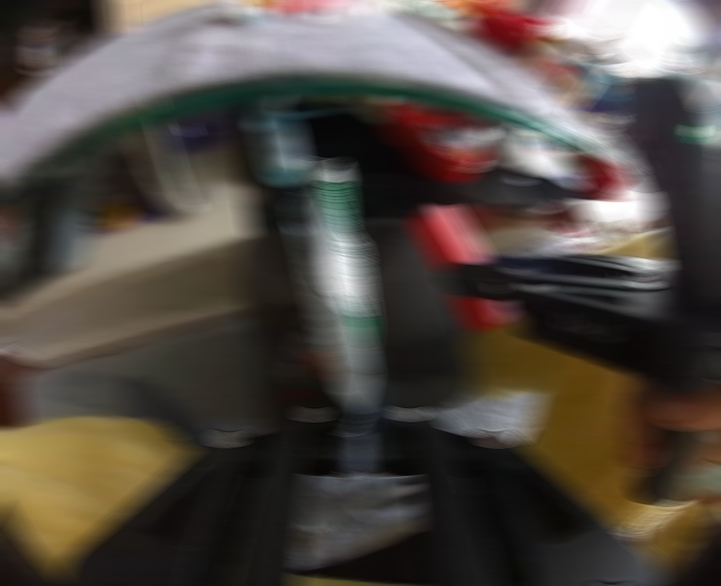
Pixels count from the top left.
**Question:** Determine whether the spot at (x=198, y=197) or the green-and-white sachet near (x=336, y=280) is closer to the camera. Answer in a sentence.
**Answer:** The green-and-white sachet near (x=336, y=280) is nearer.

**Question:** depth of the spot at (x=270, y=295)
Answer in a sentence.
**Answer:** It's 228 millimetres away.

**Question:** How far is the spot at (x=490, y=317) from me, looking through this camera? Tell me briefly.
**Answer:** Roughly 146 millimetres from the viewpoint.

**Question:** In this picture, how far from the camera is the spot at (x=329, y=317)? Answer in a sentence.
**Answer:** I'd estimate 81 millimetres.

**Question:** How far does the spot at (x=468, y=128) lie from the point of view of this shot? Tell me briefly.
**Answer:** Estimated at 367 millimetres.

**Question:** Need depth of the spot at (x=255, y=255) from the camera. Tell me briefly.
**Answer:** Estimated at 239 millimetres.

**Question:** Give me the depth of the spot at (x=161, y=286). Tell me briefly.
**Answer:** About 260 millimetres from the camera.

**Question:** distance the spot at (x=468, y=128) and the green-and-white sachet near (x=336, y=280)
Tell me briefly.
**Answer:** ~422 millimetres

